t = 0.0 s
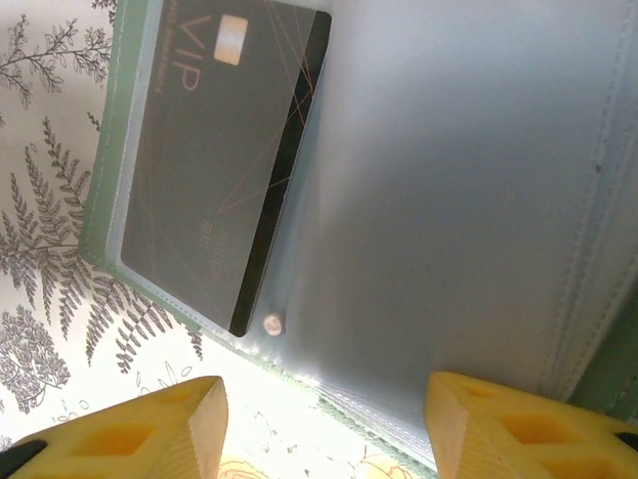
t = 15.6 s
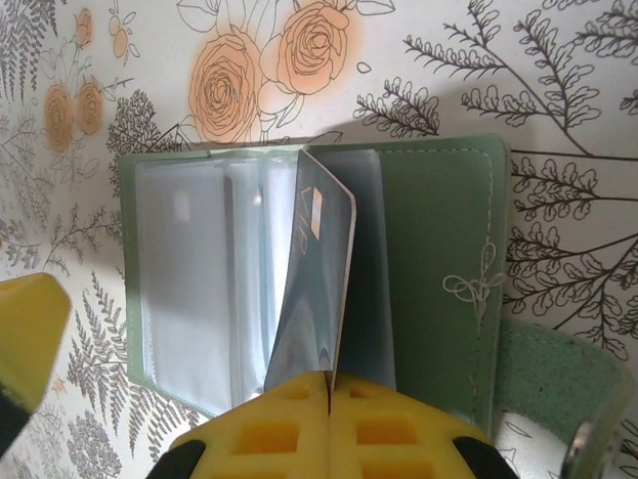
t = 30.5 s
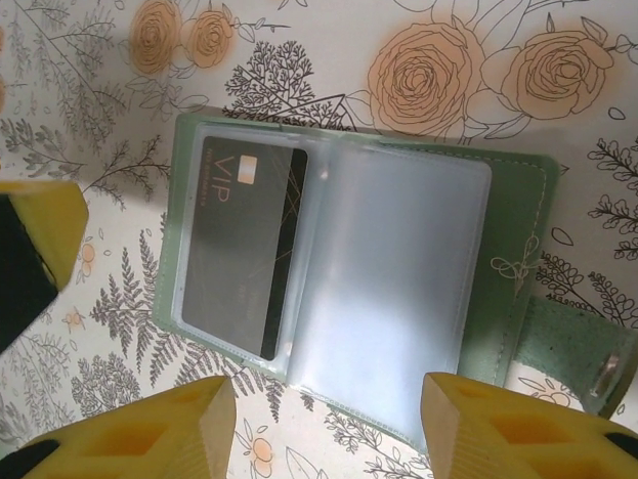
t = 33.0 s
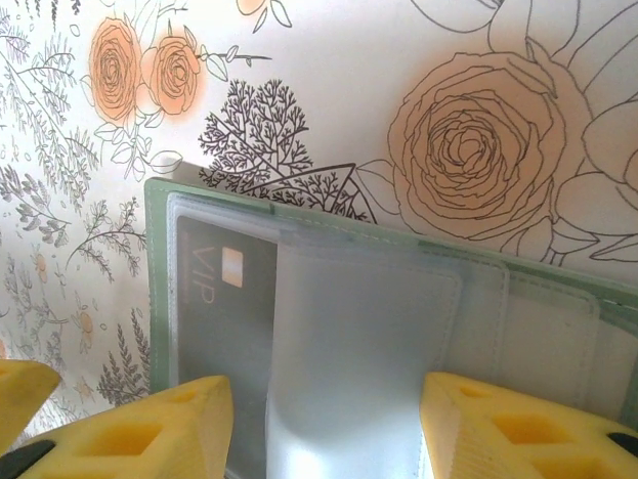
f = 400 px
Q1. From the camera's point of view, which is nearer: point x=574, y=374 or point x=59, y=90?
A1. Point x=574, y=374.

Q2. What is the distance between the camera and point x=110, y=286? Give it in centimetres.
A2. 19 cm.

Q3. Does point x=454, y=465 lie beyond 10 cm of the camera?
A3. No.

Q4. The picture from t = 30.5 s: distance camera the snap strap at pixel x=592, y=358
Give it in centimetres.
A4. 11 cm.

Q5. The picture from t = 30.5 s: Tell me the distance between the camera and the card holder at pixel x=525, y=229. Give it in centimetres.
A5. 12 cm.

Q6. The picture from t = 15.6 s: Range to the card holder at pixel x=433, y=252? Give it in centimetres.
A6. 10 cm.

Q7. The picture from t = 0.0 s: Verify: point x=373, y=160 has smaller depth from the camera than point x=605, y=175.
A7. No.

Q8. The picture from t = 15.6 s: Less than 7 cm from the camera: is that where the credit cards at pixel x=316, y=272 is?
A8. No.

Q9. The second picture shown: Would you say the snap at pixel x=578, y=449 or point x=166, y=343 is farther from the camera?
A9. Point x=166, y=343.

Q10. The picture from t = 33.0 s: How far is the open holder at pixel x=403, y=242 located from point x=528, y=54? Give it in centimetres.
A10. 5 cm.

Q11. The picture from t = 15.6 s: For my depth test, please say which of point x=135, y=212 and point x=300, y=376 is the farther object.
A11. Point x=135, y=212.

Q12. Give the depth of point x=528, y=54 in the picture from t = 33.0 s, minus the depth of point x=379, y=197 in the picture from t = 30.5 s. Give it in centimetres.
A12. -7 cm.

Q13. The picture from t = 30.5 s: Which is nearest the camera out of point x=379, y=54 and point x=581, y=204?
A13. Point x=581, y=204.

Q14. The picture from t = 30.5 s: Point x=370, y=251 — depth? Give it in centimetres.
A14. 15 cm.

